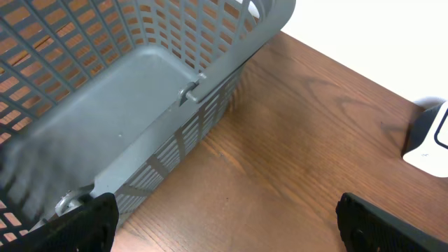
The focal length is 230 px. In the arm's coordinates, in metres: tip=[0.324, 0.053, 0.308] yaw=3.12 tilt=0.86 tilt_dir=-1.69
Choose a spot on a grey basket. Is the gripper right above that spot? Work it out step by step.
Grey basket: pixel (122, 67)
Going straight down, the gripper lands at: (203, 218)
Error right in the picture ≈ -0.175 m
Error up in the picture ≈ 0.278 m
Picture right, in the arm's axes = (cos(yaw), sin(yaw)) = (cos(3.12), sin(3.12)) = (-1.000, 0.022)
Picture up, in the arm's axes = (-sin(yaw), cos(yaw)) = (-0.022, -1.000)
Move = error right * picture right + error up * picture up = -0.175 * (-1.000, 0.022) + 0.278 * (-0.022, -1.000) = (0.169, -0.282) m
Target = tip + move = (0.324, 0.053) + (0.169, -0.282) = (0.493, -0.229) m
Distance to move = sqrt(0.169^2 + (-0.282)^2) = 0.329 m
Lined up (within 0.02 m)? 0.329 >= 0.02, so no
